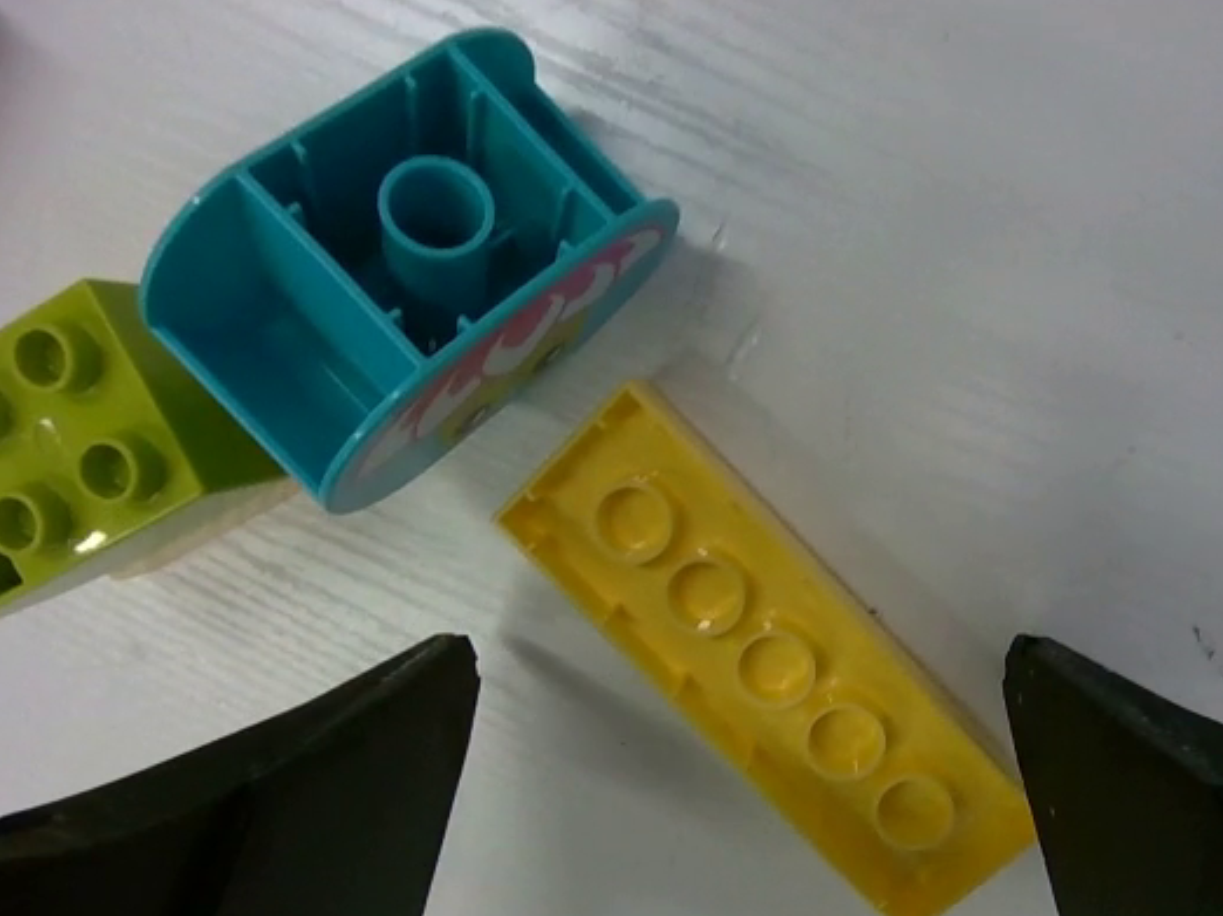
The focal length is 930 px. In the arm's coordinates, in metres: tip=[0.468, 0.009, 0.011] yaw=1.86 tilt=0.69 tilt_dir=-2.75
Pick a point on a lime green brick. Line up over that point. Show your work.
Lime green brick: pixel (111, 436)
Going straight down, the gripper lands at: (734, 655)
Error right in the picture ≈ -0.074 m
Error up in the picture ≈ 0.039 m
Picture right, in the arm's axes = (cos(yaw), sin(yaw)) = (cos(1.86), sin(1.86)) = (-0.285, 0.958)
Picture up, in the arm's axes = (-sin(yaw), cos(yaw)) = (-0.958, -0.285)
Move = error right × picture right + error up × picture up = -0.074 × (-0.285, 0.958) + 0.039 × (-0.958, -0.285) = (-0.016, -0.082) m
Goal = tip + move = (0.468, 0.009) + (-0.016, -0.082) = (0.452, -0.073) m
Distance to move = √((-0.016)² + (-0.082)²) = 0.084 m
Already lined up (within 0.02 m)? 0.084 ≥ 0.02, so no
